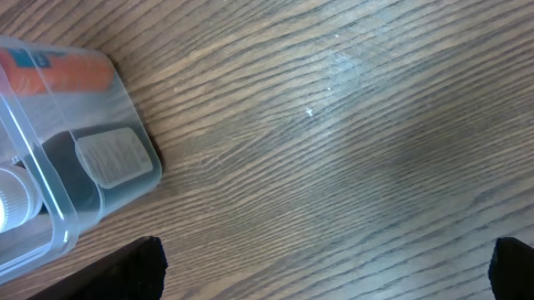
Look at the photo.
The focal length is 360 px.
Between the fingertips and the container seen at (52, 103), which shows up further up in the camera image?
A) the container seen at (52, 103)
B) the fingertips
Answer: A
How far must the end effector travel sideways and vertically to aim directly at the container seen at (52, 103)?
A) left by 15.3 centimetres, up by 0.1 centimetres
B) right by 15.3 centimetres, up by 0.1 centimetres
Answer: A
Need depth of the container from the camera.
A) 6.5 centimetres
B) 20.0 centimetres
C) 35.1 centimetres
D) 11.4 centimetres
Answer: B
